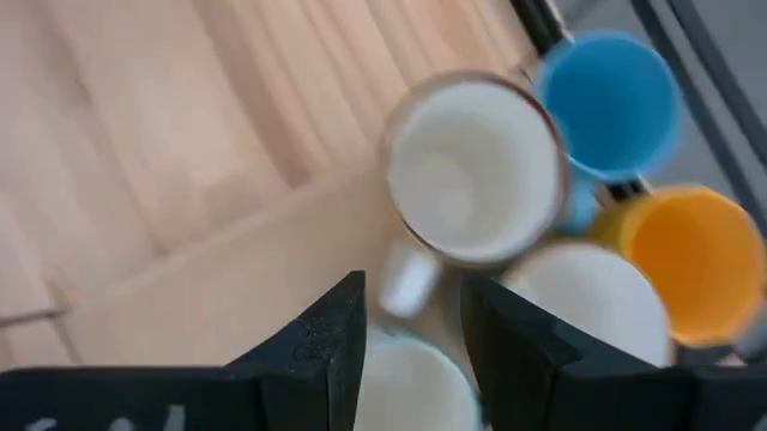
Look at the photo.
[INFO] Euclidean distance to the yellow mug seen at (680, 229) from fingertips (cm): 21.8
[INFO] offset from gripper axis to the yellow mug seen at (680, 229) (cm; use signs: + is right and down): (17.5, 3.4)
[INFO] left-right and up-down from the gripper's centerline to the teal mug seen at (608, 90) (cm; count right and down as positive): (13.9, -4.6)
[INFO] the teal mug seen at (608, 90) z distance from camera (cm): 25.5
